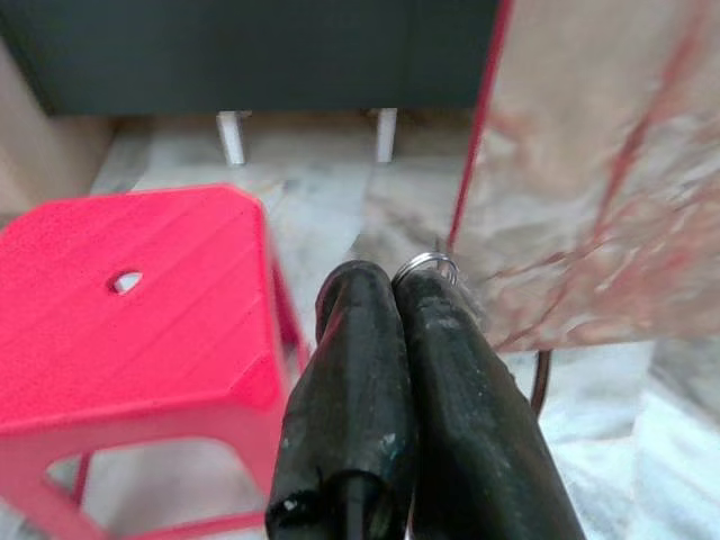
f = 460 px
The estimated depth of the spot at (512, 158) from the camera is 37 centimetres.
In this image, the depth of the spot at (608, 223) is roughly 44 centimetres.
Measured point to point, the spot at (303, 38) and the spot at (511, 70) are 68 centimetres apart.
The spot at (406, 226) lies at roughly 108 centimetres from the camera.
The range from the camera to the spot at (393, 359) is 6 centimetres.
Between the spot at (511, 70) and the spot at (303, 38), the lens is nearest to the spot at (511, 70).
